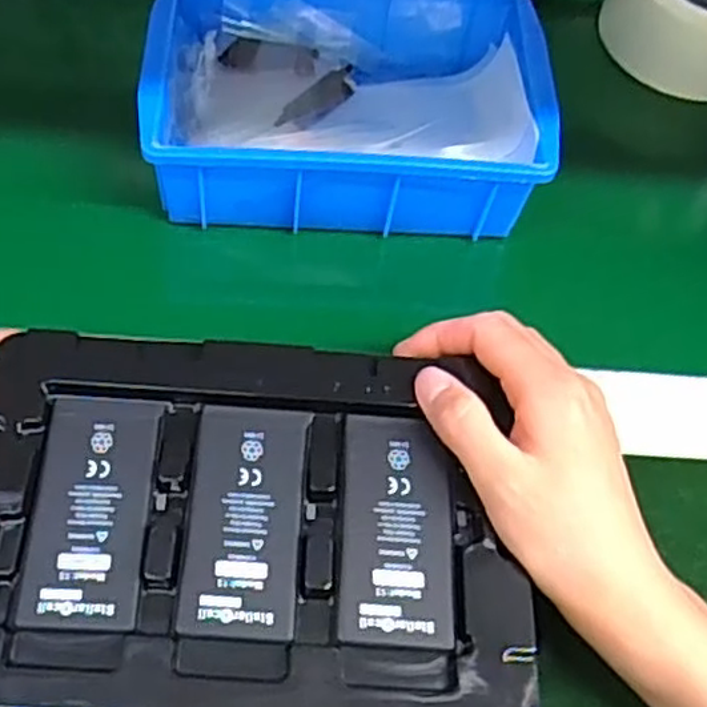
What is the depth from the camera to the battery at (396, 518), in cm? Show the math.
Opposite edges: (396, 417), (396, 646)
True size across the view ≈ 8.8 cm
Size in the image = 646 - 417 = 229 px
Focal length ≈ 840 px
Depth = focal length * true size / size in the image = 840 * 8.8 / 229 = 32.3 cm
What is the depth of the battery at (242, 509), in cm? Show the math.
Opposite edges: (251, 408), (233, 639)
True size across the view ≈ 8.9 cm
Size in the image = sqrt((251 - 233)^2 + (639 - 408)^2) = 232 px
Depth = focal length * true size / size in the image = 840 * 8.9 / 232 = 32.2 cm
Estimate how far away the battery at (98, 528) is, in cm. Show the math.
Opposite edges: (105, 398), (75, 631)
True size across the view ≈ 9.0 cm
Size in the image = sqrt((105 - 75)^2 + (631 - 398)^2) = 235 px
Depth = focal length * true size / size in the image = 840 * 9.0 / 235 = 32.2 cm
